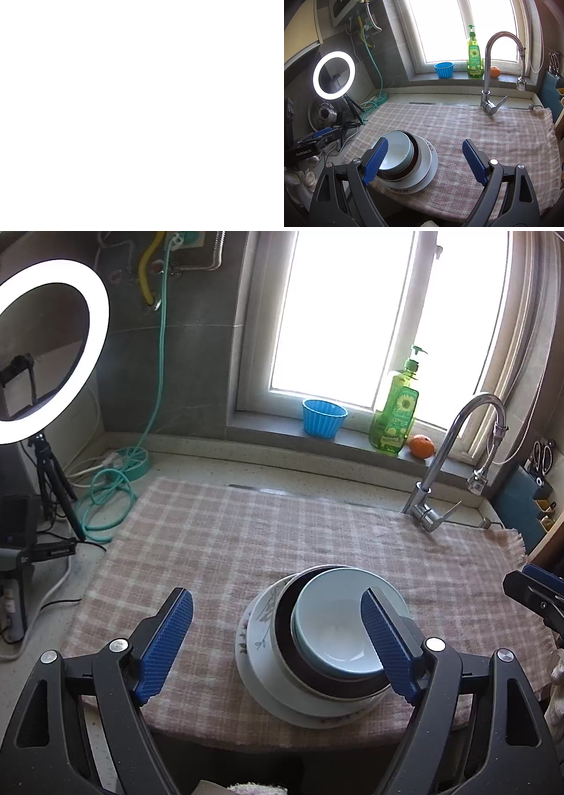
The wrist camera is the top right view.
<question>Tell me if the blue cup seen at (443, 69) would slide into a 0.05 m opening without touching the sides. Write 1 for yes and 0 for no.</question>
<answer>0</answer>
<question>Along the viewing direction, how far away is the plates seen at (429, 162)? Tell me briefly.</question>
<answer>Estimated at 0.255 m.</answer>
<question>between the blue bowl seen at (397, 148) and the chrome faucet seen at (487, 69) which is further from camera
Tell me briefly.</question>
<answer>the chrome faucet</answer>
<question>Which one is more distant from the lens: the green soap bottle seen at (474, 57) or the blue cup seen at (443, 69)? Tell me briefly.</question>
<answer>the blue cup</answer>
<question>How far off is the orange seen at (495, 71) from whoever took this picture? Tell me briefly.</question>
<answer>Depth: 0.447 m.</answer>
